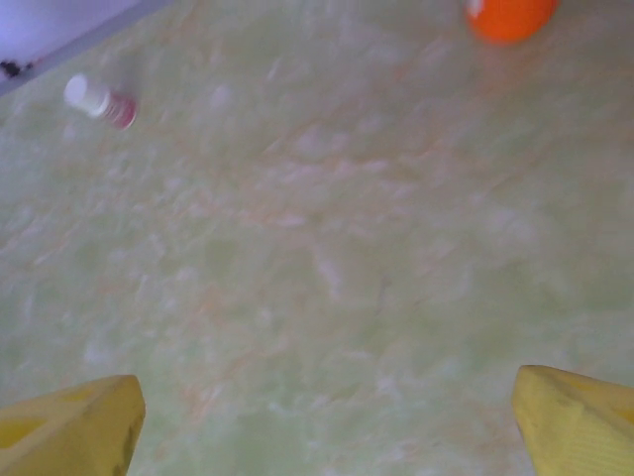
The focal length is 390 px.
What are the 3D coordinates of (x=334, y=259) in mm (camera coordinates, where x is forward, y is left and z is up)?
(263, -10, -14)

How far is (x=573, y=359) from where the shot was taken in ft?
0.673

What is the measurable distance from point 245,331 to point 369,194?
0.132 meters

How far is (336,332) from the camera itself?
10.05 inches

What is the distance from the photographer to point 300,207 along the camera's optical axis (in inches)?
10.94

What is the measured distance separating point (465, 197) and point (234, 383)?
20.4 cm

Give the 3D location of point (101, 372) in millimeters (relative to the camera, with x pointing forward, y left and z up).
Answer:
(327, 187, -114)

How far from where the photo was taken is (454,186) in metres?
0.240

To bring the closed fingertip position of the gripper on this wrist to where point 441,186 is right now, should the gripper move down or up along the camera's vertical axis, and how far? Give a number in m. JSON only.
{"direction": "up", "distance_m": 0.069}

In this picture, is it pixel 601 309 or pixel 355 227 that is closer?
pixel 601 309

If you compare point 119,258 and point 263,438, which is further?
point 119,258

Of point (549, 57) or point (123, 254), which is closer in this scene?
point (549, 57)

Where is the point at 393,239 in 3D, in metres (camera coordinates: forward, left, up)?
(0.250, -0.048, -0.001)

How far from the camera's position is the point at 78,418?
0.237ft

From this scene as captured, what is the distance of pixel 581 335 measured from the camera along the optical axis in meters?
0.205

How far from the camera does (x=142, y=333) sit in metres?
0.316

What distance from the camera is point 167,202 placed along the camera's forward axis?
1.067ft

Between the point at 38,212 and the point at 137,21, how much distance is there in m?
0.215

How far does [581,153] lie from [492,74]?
7.2 cm

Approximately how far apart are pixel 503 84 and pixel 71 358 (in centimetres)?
40.7

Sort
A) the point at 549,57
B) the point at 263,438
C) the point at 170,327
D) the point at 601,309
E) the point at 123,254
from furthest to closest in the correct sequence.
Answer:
the point at 123,254, the point at 170,327, the point at 263,438, the point at 549,57, the point at 601,309

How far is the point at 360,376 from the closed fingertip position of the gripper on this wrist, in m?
0.163

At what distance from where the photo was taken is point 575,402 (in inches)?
2.83

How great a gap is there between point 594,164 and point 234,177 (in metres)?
0.239

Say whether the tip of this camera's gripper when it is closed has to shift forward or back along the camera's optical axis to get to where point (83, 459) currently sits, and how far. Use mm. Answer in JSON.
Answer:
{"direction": "back", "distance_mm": 19}

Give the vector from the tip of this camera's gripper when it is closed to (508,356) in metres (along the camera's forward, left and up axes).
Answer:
(0.124, -0.105, -0.030)

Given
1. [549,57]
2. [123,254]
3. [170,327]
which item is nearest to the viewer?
[549,57]
